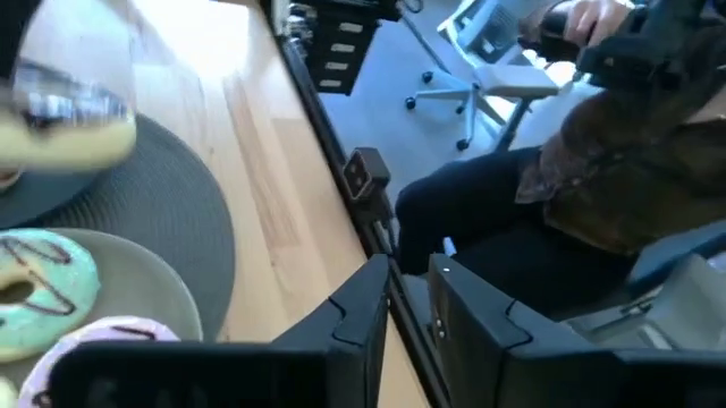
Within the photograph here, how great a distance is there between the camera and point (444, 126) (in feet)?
7.831

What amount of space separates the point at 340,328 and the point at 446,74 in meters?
2.848

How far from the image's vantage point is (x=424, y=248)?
37.71 inches

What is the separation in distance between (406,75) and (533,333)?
274.9cm

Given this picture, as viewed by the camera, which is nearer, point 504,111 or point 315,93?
point 315,93

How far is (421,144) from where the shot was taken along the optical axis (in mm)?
2156

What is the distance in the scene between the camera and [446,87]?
8.500 feet

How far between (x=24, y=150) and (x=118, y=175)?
15.2 centimetres

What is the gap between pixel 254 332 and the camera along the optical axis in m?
0.289

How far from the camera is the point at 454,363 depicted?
0.072 meters

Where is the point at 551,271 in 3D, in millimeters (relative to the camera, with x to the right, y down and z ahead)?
(395, 136, 778)

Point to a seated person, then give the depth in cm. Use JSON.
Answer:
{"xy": [590, 194], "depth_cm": 73.1}

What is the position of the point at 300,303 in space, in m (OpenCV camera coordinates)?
(-0.057, 0.083, 0.319)

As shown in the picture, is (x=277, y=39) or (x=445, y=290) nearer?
(x=445, y=290)

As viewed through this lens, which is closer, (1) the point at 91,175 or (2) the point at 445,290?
(2) the point at 445,290

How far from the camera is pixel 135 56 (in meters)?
0.428

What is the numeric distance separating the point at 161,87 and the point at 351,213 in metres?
0.258

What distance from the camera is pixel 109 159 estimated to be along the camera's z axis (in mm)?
213
